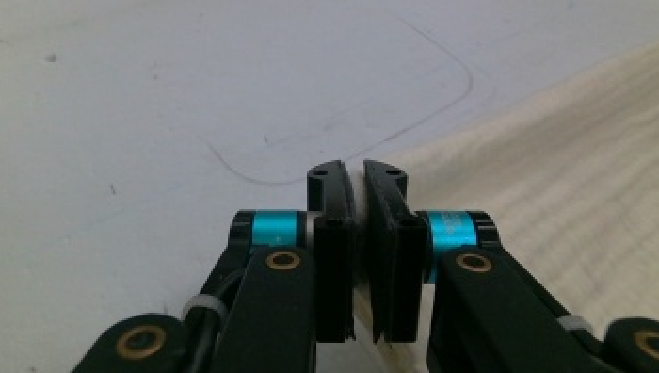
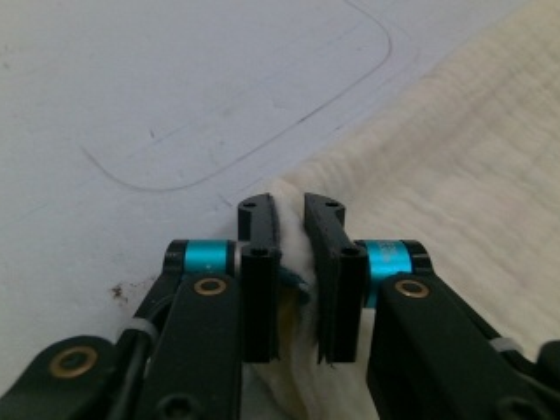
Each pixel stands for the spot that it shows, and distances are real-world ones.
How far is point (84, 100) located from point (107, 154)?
3.0 cm
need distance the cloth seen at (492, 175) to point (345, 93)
6.3 cm
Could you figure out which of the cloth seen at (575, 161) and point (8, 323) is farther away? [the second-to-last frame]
the cloth seen at (575, 161)
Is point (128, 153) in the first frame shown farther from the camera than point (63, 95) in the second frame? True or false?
true
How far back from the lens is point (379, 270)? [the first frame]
8.8 cm
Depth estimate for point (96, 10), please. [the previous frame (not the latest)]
23.8 cm
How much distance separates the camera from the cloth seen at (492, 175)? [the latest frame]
12.9 cm
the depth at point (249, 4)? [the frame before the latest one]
25.4 cm
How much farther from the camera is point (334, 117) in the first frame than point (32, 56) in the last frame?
4.6 cm
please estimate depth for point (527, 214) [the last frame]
13.0 cm
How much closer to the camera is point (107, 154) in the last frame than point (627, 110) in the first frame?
8.5 cm
